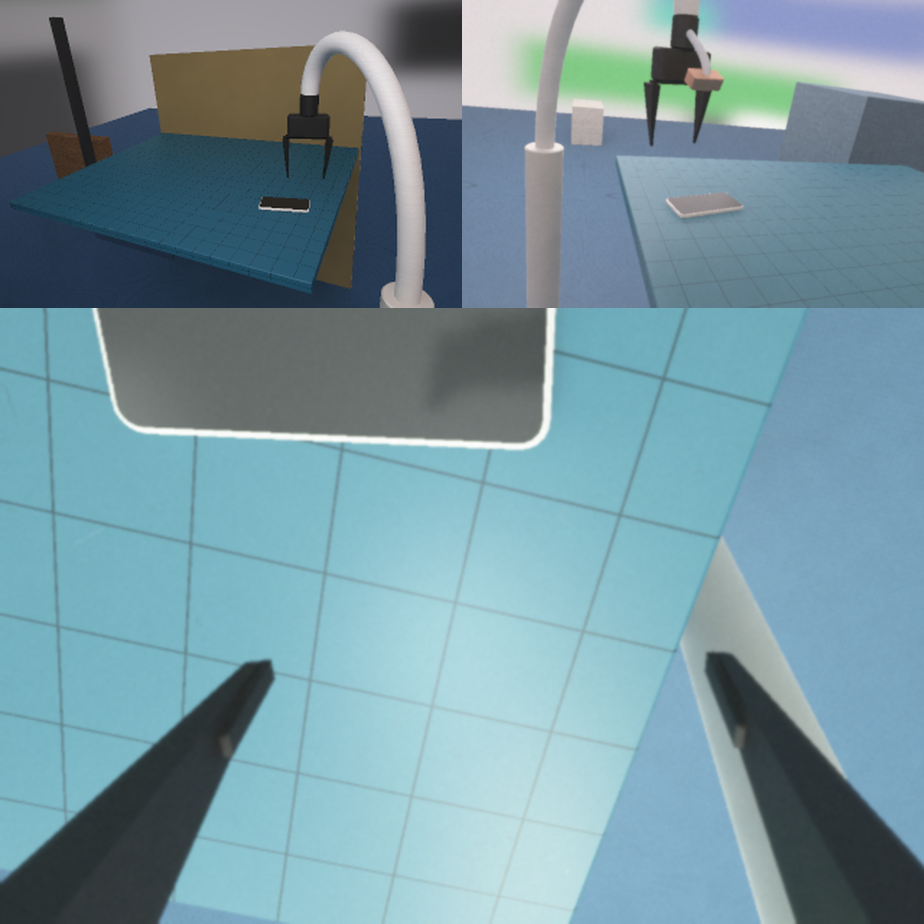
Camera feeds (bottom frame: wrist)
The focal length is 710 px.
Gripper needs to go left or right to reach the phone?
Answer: Left.
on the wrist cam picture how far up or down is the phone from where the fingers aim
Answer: 0.056 metres up.
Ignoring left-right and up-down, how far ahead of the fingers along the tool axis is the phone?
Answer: About 0.114 metres.
